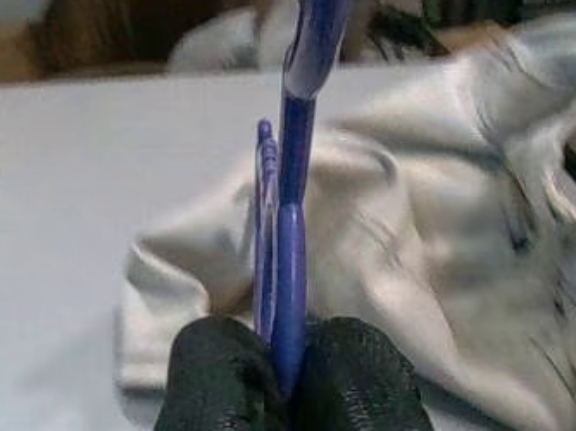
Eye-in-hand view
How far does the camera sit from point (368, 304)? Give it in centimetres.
28.7 cm.
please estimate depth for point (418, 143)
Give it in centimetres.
Looks like 41.2 cm.
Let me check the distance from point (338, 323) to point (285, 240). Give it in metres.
They're about 0.017 m apart.
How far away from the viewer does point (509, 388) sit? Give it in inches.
10.2 in or so.
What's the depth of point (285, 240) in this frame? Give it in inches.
Its depth is about 4.0 in.
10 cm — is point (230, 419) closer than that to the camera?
Yes.
